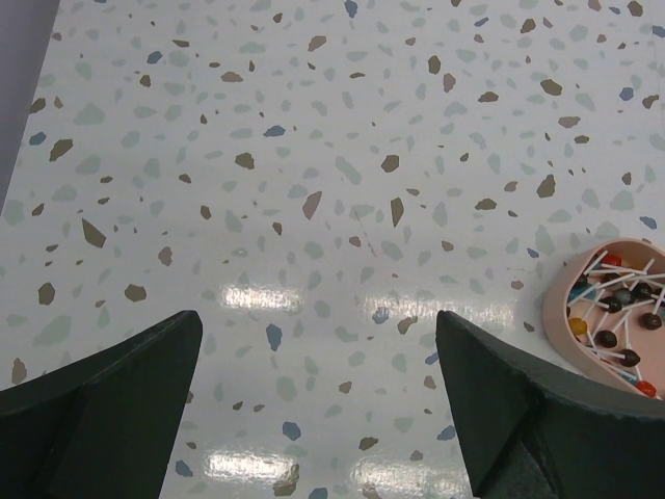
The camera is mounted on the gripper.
The camera's distance to the surface at (417, 277) comes out to 34.0 centimetres.
The distance from the surface at (506, 211) to the surface at (44, 479) is 35.4 centimetres.
The camera's distance to the surface at (401, 41) comes out to 39.4 centimetres.
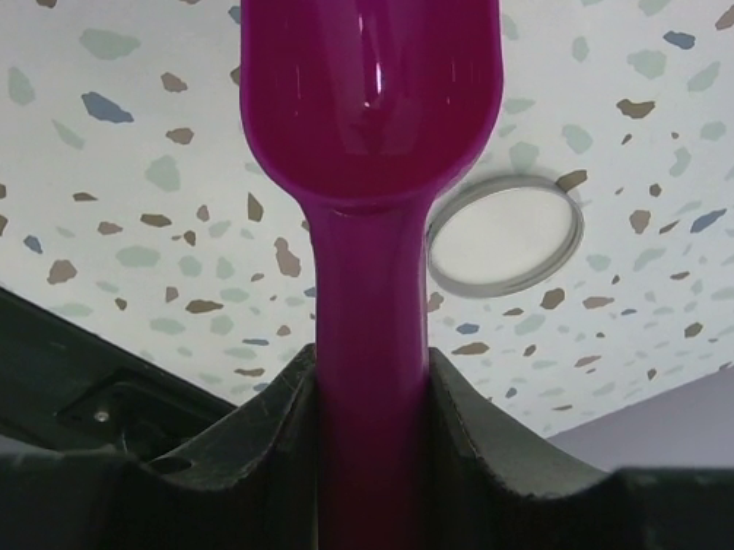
The camera's distance to the surface at (168, 207) comes out to 27.5 centimetres.
The distance from the surface at (88, 194) to the surface at (514, 384) is 32.8 centimetres.
The camera's distance to the surface at (514, 384) comes out to 44.7 centimetres.
